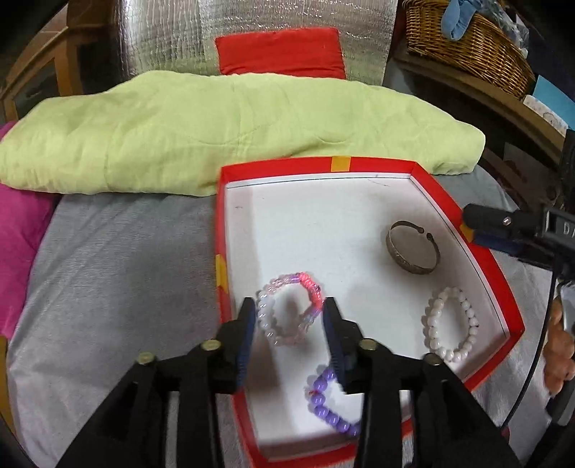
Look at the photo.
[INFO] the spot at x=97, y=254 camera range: 0.174 meters
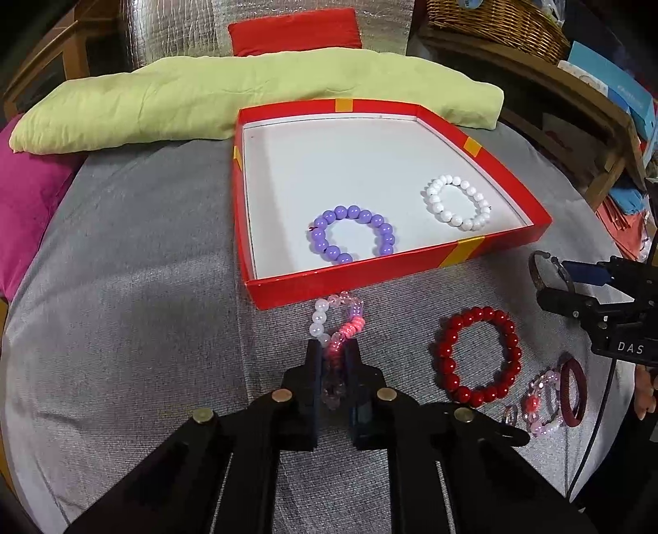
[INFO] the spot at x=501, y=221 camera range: 0.189 meters
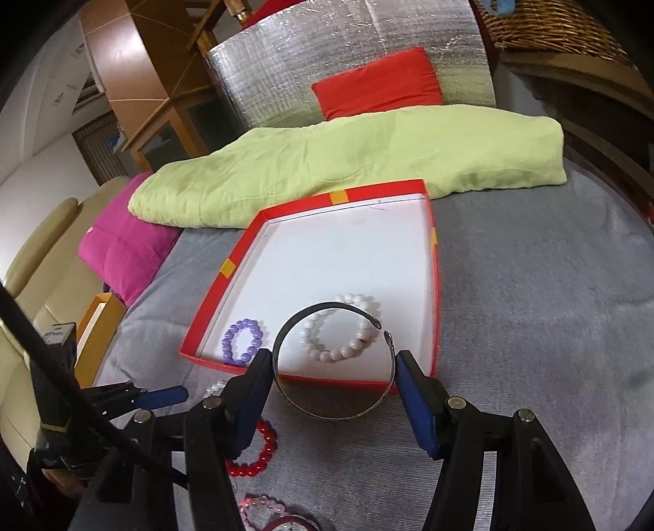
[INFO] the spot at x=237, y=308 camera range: 0.294 meters
